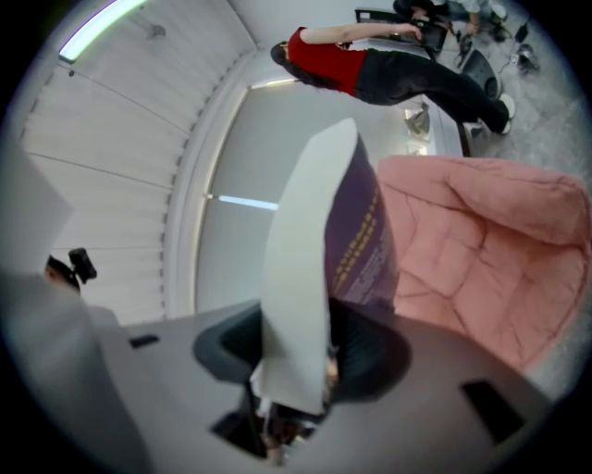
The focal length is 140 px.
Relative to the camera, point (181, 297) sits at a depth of 4.6 feet.
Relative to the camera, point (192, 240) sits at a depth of 4.7 feet.
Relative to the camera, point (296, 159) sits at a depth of 3.9 feet.
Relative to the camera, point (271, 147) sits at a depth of 4.1 feet.
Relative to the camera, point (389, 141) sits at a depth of 3.1 feet.
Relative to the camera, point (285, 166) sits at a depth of 4.0 feet.
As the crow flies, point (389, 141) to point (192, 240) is 7.5 feet.
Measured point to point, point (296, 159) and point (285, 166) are 0.4 feet apart.
